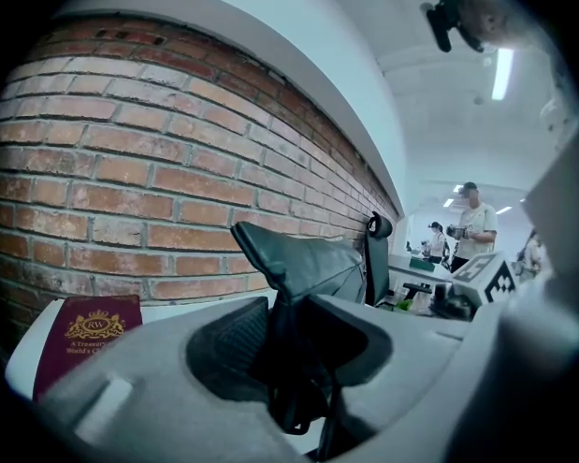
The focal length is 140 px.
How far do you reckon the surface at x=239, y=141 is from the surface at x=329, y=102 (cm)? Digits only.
36
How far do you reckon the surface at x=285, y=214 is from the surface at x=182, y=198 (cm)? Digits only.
28
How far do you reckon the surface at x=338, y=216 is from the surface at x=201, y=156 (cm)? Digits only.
59
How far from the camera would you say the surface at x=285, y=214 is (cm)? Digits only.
44
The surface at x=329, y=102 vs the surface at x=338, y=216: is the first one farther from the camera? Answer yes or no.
no
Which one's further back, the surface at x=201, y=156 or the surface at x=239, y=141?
surface at x=239, y=141
